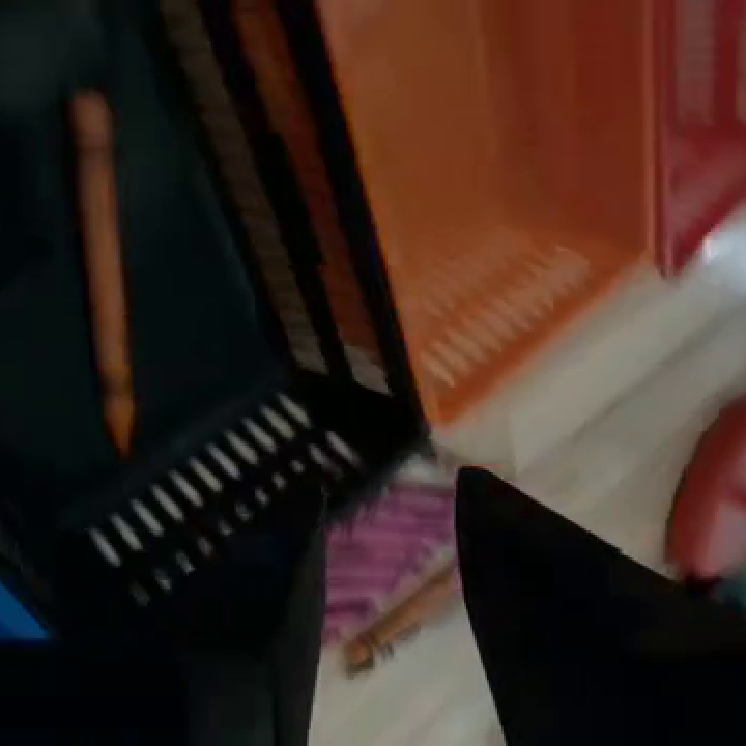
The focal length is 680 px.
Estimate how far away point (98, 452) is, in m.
0.19
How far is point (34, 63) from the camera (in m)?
0.15
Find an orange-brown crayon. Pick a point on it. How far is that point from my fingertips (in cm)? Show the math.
Where the fingertips would meet: pixel (393, 491), depth ≈ 10.9 cm
Orange-brown crayon: pixel (100, 270), depth ≈ 17.0 cm
Ahead = object depth - fingertip depth = 17.0 - 10.9 = 6.1 cm
Right of the fingertips ≈ -6.8 cm
Down from the fingertips ≈ -4.5 cm
Distance = √(ahead² + right² + down²) = √(6.1² + (-6.8)² + (-4.5)²) = 10.2 cm
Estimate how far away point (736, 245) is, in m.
0.40
